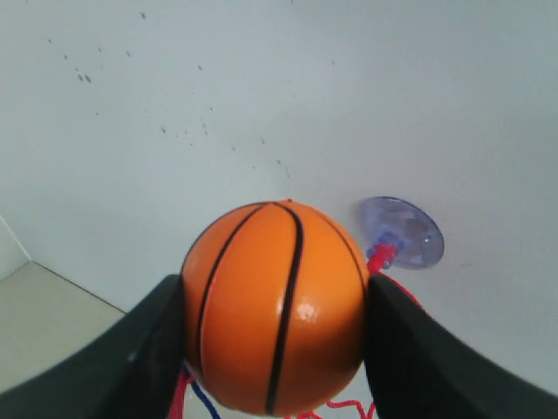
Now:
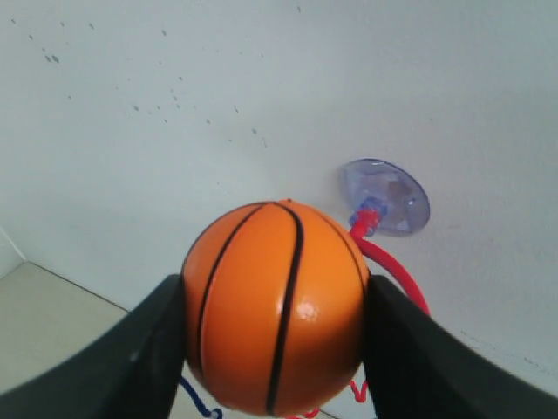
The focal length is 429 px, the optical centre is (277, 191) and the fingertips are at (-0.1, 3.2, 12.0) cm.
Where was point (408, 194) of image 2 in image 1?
[424, 232]
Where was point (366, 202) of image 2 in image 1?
[384, 237]
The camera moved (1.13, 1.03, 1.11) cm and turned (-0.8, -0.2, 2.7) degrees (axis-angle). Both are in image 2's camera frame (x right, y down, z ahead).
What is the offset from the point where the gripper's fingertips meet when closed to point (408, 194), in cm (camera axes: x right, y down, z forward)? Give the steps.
Match in image 1: (424, 232)
Lens distortion: small
With the camera's turn undone = (424, 232) rotated by (0.8, 0.2, -2.7) degrees = (427, 219)
Shift in y = 219 - 194 = 25 px
Pixels from centre = 219 - 191 = 28 px
Depth = (focal length × move down - pixels from centre × move ahead) / shift = (429 × 1.03 - 28 × 1.11) / 25 = (441.87 - 31.08) / 25 = 410.79 / 25 = 16.4 cm
Right of the camera = (x - centre x) × depth / focal length = (408 - 277) × 16.4 / 429 = 5.0 cm
Down from the camera = (y - centre y) × depth / focal length = (194 - 191) × 16.4 / 429 = 0.1 cm
From the fingertips = (right, down, depth) - fingertips = (5.0, 0.1, 16.4) - (-0.1, 3.2, 12.0) = (5.1, -3.1, 4.4) cm
Between the fingers? no
